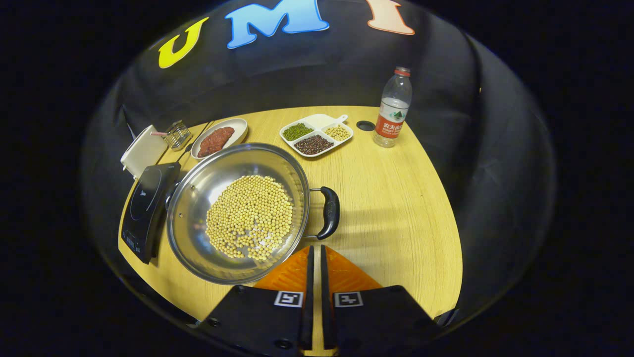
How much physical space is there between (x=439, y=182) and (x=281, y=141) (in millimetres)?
405

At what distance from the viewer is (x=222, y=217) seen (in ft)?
0.859

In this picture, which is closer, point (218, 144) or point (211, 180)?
point (211, 180)

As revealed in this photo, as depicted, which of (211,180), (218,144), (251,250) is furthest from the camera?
(218,144)

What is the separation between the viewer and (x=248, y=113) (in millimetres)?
548

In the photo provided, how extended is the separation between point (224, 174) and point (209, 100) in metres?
0.477

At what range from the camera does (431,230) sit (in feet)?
0.707

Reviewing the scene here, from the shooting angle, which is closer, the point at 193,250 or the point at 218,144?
the point at 193,250

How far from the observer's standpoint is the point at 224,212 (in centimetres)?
26.9

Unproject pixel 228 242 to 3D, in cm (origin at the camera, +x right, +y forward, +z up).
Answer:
(-15.8, 22.9, -12.0)

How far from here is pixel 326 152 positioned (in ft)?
1.173

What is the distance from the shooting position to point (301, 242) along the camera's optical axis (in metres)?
0.231

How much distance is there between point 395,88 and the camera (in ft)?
0.774

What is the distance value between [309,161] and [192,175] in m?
0.258

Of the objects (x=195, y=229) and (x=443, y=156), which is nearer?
(x=195, y=229)

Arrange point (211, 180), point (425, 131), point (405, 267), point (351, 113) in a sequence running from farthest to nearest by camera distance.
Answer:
point (425, 131) > point (351, 113) > point (211, 180) > point (405, 267)

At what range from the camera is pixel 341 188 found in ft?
0.955

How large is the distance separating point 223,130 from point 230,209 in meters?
0.325

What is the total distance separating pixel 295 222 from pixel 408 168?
0.264 m

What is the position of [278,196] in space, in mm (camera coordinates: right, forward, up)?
(-74, 289, -30)

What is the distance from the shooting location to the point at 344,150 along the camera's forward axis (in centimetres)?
35.7

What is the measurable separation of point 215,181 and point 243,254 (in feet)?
0.603

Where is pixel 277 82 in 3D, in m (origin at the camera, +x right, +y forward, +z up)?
(-0.144, 0.446, 0.399)
